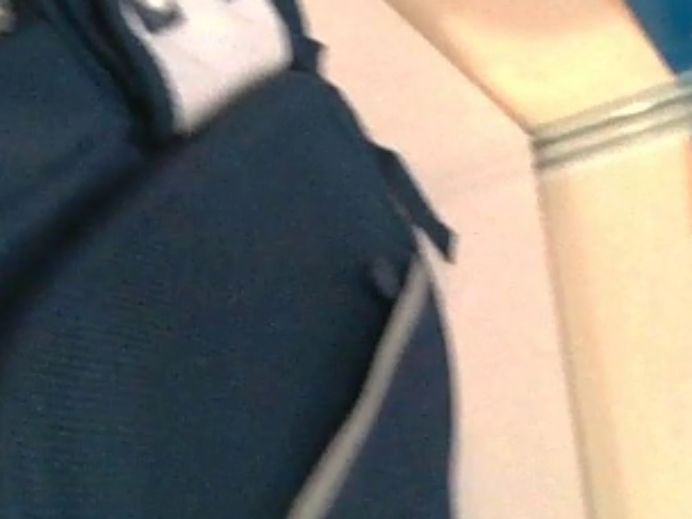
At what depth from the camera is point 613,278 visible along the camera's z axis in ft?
2.69

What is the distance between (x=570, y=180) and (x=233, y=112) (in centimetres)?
63.2

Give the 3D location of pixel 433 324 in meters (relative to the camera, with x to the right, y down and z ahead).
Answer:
(0.034, 0.026, 0.362)

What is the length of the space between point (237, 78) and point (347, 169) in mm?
60

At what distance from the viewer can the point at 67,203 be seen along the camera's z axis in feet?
0.70

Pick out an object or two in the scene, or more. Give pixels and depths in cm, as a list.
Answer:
- bag [105,408]: 20.0 cm

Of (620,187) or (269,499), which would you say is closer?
(269,499)

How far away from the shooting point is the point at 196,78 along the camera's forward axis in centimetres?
27.8

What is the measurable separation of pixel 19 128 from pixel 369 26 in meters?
0.42

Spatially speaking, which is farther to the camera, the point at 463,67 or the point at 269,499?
the point at 463,67

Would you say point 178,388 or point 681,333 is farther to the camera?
point 681,333

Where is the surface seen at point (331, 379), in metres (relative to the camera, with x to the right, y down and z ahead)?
(-0.005, 0.039, 0.296)

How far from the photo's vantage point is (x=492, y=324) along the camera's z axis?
2.148 feet

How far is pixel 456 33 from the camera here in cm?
69.7

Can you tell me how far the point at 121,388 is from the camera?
206 mm

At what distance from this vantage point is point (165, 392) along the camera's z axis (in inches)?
8.62

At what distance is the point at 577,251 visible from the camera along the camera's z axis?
2.768 ft
